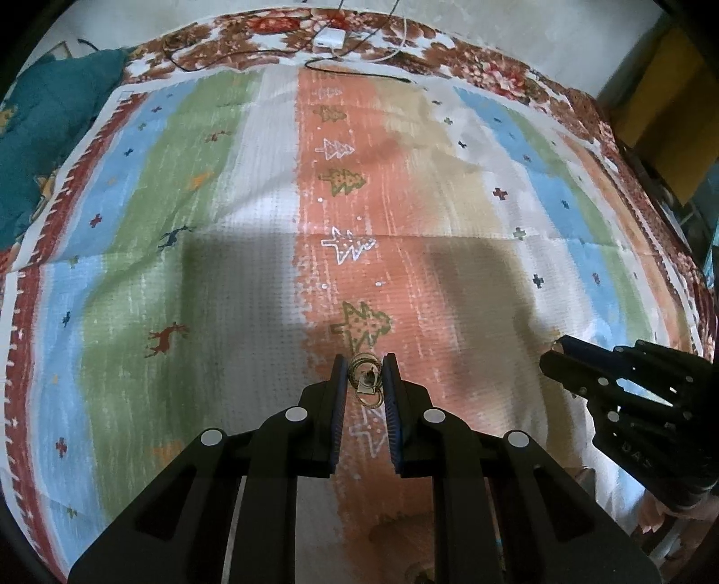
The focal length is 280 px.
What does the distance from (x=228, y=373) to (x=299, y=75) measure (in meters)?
0.444

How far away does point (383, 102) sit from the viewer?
1.106ft

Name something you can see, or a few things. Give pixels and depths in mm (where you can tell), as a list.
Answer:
- white charger (330, 37)
- striped cloth (251, 250): 198 mm
- teal cushion (53, 134)

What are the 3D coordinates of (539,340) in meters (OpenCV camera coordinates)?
(0.161, 0.041, 0.217)

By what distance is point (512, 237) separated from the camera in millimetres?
263

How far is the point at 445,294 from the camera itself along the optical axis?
0.711 ft

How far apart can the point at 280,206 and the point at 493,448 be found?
8.45 inches

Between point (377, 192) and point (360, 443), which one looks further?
point (377, 192)

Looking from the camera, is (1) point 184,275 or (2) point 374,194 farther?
(2) point 374,194

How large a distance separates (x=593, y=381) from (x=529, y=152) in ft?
1.462

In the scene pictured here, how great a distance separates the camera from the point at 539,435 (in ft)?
0.585

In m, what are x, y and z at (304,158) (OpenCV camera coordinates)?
(-0.062, -0.141, 0.254)

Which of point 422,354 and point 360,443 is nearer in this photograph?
point 360,443

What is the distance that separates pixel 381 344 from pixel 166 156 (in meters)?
0.310

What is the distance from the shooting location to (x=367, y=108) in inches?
12.55

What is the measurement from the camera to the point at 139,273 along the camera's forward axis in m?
0.165

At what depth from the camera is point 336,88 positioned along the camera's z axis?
1.076ft

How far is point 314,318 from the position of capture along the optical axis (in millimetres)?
188
